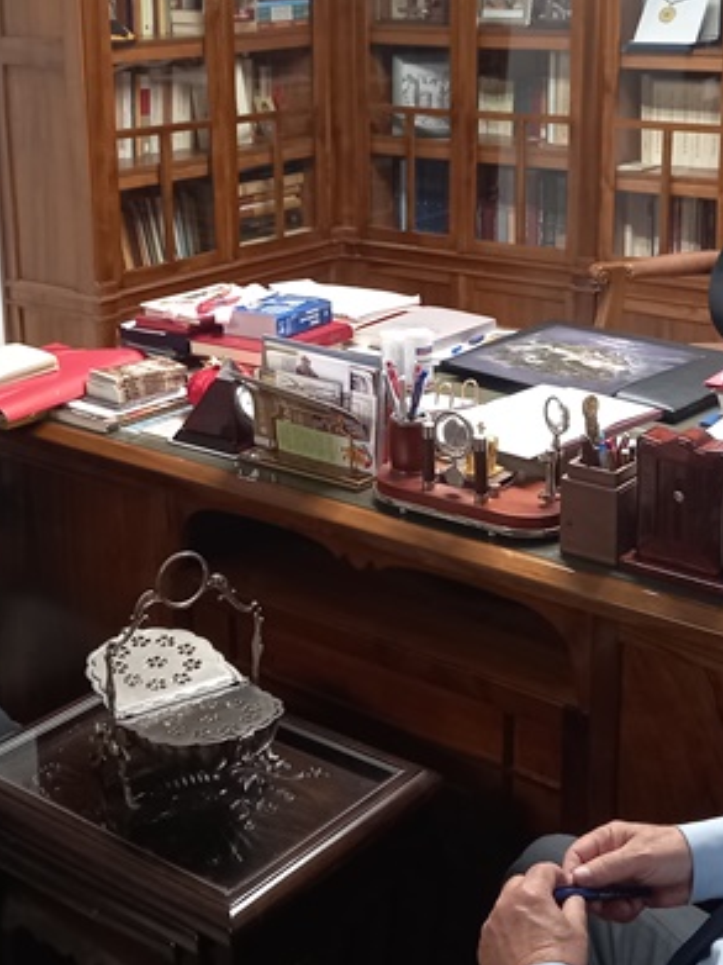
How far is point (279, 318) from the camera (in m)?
2.861
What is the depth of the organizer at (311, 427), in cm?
231.9
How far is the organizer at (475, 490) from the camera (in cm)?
214.5
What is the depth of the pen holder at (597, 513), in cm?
197.4
